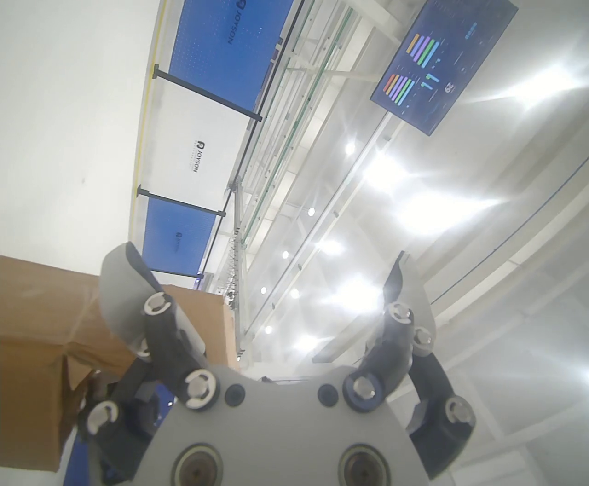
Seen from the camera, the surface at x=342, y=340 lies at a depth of 5.406 metres.
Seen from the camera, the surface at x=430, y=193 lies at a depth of 3.902 metres.
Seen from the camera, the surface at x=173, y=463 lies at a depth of 0.046 metres.
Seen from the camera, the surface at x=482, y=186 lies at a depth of 3.417 metres.
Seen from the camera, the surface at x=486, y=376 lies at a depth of 3.563 metres.
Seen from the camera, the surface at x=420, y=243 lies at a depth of 4.295 metres.
